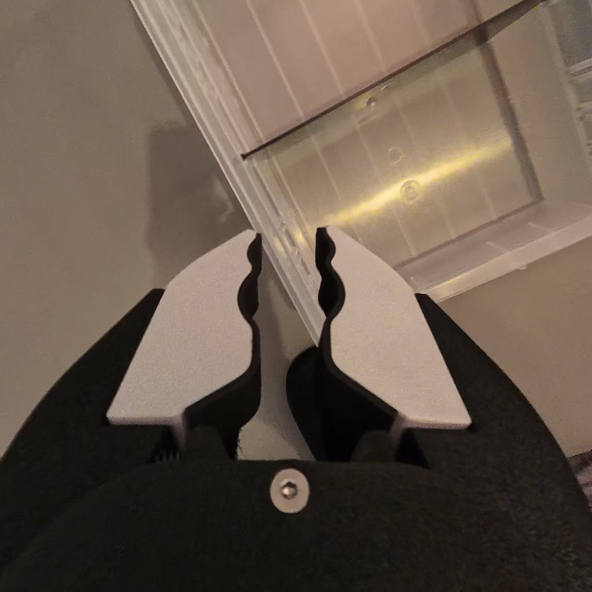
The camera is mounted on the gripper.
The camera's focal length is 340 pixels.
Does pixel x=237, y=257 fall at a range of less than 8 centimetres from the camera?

Nope.

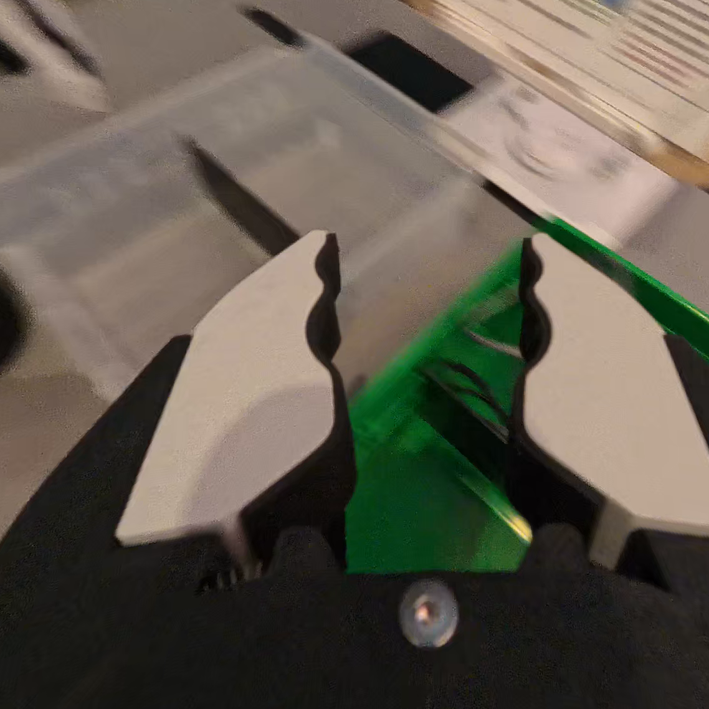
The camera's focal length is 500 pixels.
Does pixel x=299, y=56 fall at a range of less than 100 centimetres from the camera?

Yep.

